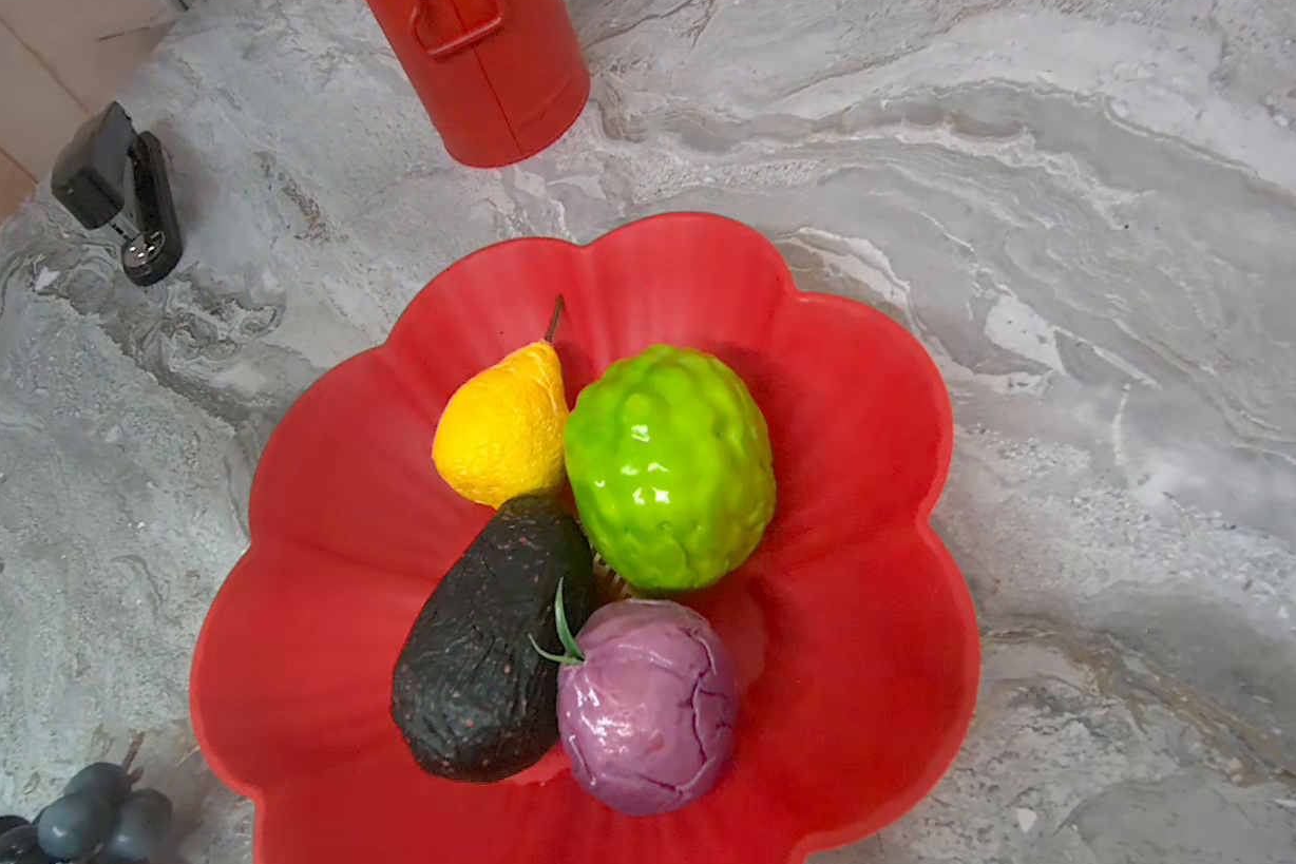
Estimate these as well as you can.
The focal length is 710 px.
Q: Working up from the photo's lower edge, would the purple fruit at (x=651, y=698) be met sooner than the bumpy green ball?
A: Yes
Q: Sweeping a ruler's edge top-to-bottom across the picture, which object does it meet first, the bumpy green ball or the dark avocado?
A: The bumpy green ball
